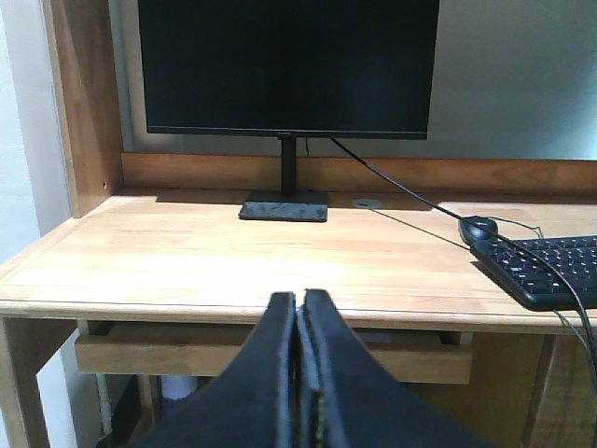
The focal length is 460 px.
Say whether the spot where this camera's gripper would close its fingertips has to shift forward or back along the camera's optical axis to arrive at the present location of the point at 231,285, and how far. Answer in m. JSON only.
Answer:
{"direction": "forward", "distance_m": 0.508}

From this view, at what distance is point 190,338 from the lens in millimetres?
604

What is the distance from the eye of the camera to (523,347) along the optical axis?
25.54 inches

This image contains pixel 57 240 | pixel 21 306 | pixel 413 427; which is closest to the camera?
pixel 413 427

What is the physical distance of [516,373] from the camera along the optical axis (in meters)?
0.672

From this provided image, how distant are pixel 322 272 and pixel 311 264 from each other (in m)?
0.028

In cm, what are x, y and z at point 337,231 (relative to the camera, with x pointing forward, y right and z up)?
(82.1, 6.5, -3.7)

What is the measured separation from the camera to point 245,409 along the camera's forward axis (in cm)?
6.8

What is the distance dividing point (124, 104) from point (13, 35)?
11.44 inches

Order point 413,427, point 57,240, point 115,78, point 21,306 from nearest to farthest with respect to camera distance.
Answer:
point 413,427, point 21,306, point 57,240, point 115,78

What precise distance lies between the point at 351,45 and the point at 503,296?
481 millimetres

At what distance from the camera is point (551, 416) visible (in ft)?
2.056

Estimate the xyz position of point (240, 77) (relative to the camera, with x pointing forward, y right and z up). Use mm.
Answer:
(832, -109, 239)

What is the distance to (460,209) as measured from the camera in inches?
36.92

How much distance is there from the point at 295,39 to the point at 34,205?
1.823 ft

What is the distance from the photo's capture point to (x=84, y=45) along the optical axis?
842 mm

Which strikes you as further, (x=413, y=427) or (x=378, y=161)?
(x=378, y=161)

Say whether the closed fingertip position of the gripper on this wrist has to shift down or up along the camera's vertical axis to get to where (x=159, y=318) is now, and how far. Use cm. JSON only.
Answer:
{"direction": "down", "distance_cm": 10.5}

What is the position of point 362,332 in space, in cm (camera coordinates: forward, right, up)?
(60.9, 8.1, -16.1)

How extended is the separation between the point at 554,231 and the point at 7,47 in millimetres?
983

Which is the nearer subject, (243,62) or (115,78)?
(243,62)

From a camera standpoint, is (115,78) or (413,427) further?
(115,78)

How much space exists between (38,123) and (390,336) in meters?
0.703

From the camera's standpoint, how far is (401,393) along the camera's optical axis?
2.89 inches

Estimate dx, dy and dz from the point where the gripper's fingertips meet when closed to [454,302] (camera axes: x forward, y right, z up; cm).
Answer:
(47.3, 19.7, -8.8)

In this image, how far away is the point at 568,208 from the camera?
0.957 meters

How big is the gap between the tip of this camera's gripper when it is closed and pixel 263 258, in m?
0.592
